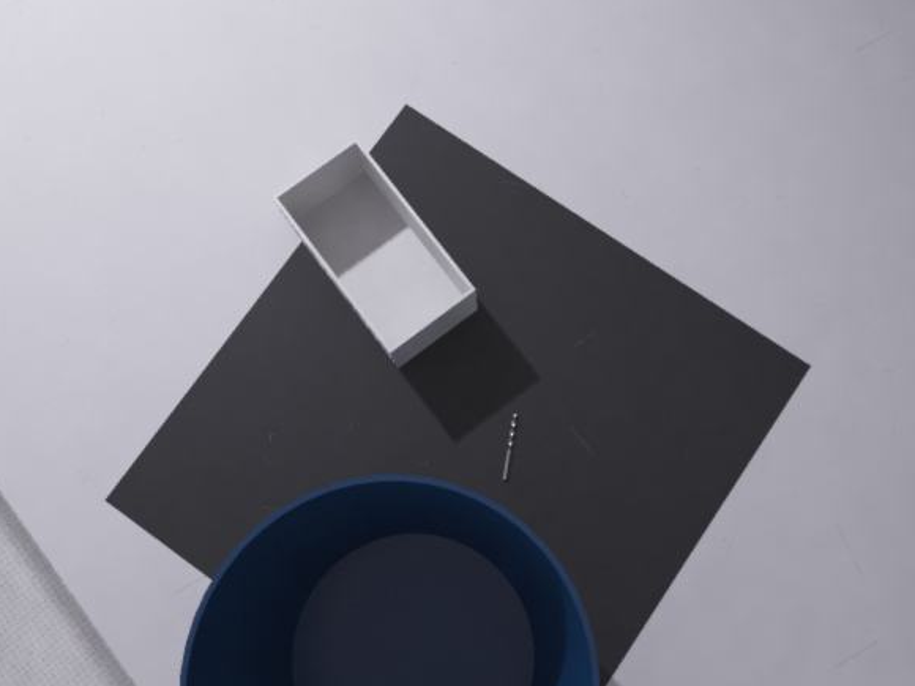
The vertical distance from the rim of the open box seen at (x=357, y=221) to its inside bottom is 6.1 cm.
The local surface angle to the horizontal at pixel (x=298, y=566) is 77 degrees.
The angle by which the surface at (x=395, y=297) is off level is 0 degrees.
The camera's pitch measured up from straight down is 12 degrees.
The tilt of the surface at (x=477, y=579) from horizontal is 0 degrees.
